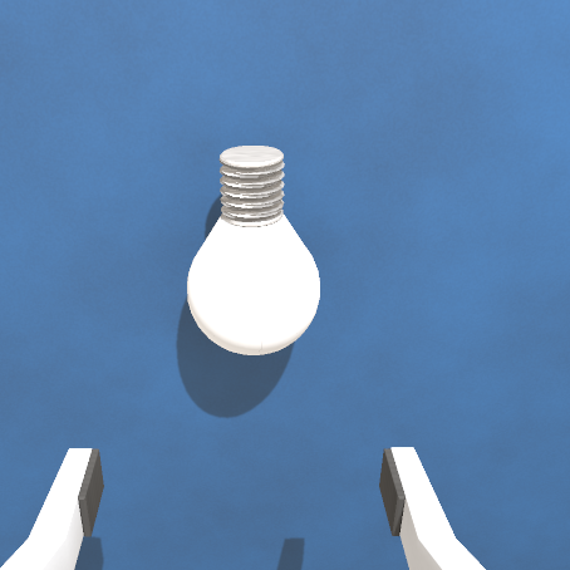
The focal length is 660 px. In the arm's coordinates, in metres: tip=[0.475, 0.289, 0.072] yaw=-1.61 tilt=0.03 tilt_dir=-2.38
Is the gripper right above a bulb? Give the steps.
Bulb: at (252, 261)
Going straight down, the gripper lands at: (236, 321)
Error right in the image ~ 0.004 m
Error up in the image ~ 0.037 m
Image right, in the arm's axes = (cos(yaw), sin(yaw)) = (cos(-1.61), sin(-1.61)) = (-0.039, -0.999)
Image up, in the arm's axes = (-sin(yaw), cos(yaw)) = (0.999, -0.039)
Move = error right * image right + error up * image up = 0.004 * (-0.039, -0.999) + 0.037 * (0.999, -0.039) = (0.037, -0.005) m
New position = tip + move = (0.475, 0.289) + (0.037, -0.005) = (0.512, 0.284) m
Distance to move = sqrt(0.037**2 + (-0.005)**2) = 0.037 m
Lined up (within 0.02 m)? 0.037 >= 0.02, so no
